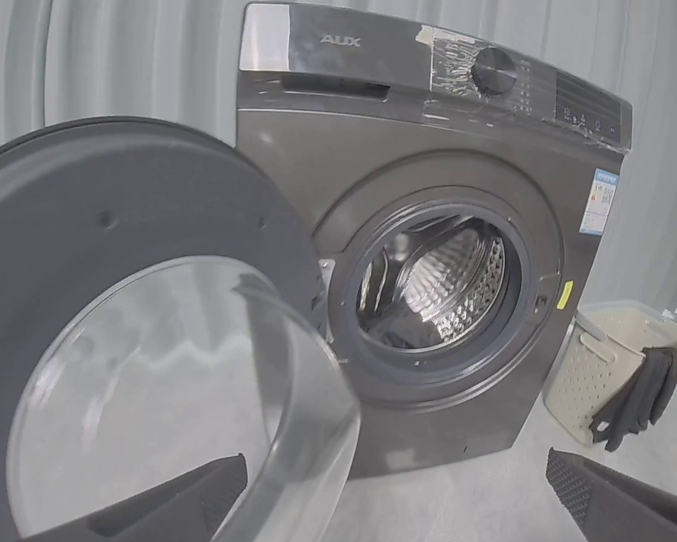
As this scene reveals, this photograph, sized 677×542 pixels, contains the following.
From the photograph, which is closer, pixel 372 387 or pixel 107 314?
pixel 107 314

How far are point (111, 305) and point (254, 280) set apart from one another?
0.12 meters

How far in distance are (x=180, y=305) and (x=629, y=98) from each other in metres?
1.60

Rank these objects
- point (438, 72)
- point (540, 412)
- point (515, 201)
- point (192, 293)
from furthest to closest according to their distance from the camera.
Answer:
point (540, 412)
point (515, 201)
point (438, 72)
point (192, 293)

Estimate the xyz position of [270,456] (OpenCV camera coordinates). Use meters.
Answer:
(-0.087, 0.219, 0.345)

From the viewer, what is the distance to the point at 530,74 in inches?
13.47

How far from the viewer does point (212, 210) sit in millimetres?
213

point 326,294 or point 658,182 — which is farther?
point 658,182

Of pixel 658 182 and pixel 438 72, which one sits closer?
pixel 438 72

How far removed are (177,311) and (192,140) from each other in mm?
109

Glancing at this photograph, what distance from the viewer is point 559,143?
1.238 ft

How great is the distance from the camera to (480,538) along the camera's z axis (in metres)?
0.49

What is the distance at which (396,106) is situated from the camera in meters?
0.35

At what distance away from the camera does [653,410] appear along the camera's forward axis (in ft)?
1.81

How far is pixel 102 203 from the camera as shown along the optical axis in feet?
0.47

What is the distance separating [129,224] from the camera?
0.16 meters

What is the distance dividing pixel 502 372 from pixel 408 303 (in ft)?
1.02

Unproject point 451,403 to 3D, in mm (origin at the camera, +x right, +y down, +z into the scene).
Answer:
(215, 258, 561)

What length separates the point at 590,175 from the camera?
403 mm

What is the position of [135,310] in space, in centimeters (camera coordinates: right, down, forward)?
(-11.9, 2.1, 17.2)

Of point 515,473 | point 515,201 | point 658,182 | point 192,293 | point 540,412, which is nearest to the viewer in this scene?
point 192,293

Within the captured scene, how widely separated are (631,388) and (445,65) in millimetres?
796

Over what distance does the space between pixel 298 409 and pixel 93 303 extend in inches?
9.69
